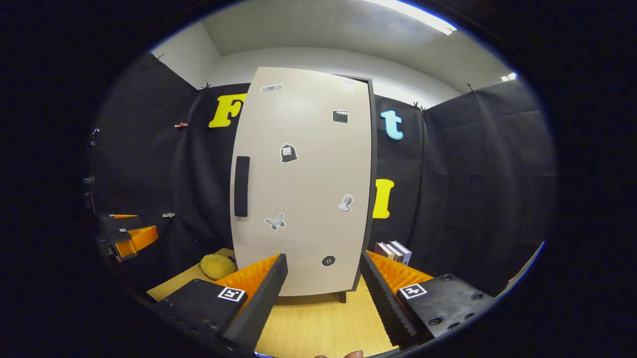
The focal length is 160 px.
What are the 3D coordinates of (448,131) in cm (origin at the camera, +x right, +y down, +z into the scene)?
(84.5, -38.4, 74.7)

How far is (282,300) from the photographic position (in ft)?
1.461

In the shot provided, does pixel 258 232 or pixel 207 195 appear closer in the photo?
pixel 258 232

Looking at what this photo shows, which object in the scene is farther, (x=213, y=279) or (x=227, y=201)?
(x=227, y=201)

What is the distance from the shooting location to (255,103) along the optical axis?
30.1 centimetres

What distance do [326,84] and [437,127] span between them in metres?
0.969

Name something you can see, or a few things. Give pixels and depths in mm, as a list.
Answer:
- door (304, 184): 340 mm
- sponge (218, 266): 464 mm

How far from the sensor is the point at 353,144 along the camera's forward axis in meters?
0.372

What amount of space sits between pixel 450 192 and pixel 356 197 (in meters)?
0.791

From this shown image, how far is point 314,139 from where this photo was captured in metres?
0.345

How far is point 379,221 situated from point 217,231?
3.383ft

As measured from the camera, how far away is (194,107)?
0.717 meters

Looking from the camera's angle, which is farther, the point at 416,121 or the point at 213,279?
the point at 416,121

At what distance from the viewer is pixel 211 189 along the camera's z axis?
0.776 m

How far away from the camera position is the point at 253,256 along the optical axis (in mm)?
307

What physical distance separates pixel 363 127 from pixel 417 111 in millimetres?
1043

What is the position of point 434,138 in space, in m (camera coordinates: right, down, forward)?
(0.815, -0.354, 0.878)

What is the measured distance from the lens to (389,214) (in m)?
0.959
